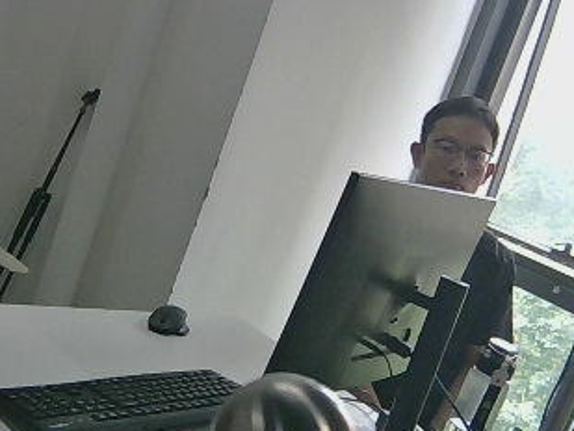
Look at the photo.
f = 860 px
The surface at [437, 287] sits 1265 millimetres from the camera.
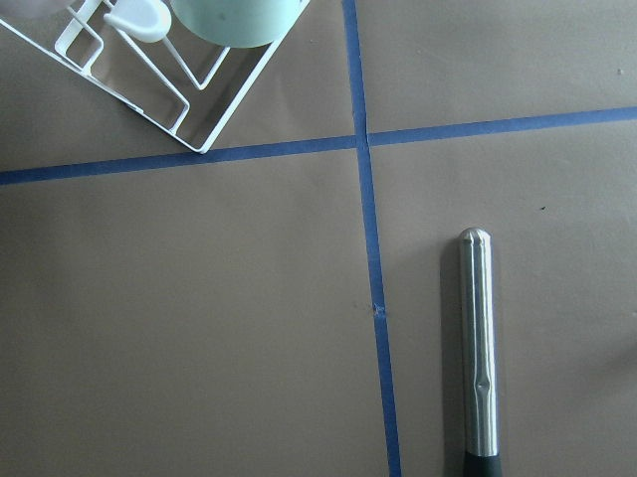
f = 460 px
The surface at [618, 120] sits 359 millimetres from the camera.
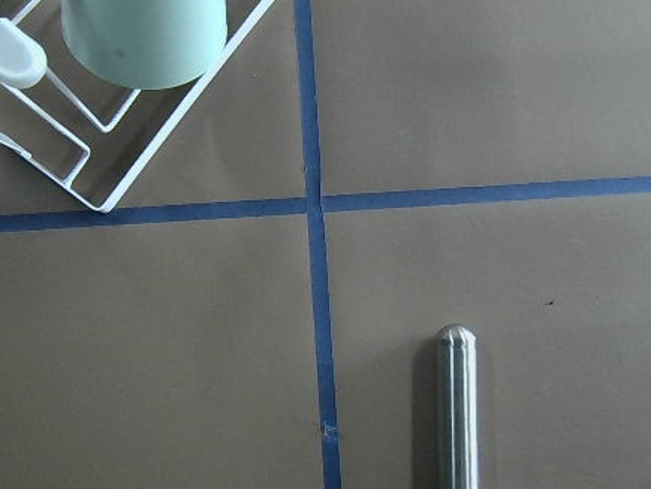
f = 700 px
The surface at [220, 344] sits 403 millimetres from the camera.
